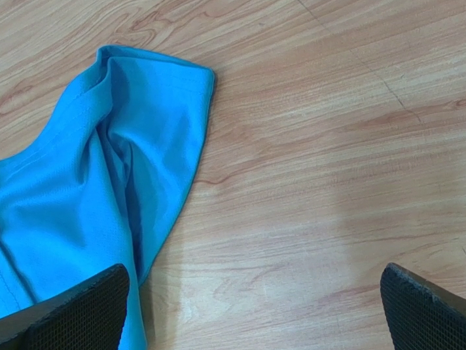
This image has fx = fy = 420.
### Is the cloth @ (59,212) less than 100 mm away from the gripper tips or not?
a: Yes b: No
b: No

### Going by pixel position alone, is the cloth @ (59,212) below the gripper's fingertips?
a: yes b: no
b: no

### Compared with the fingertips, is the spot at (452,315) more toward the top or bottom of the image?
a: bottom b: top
a: bottom

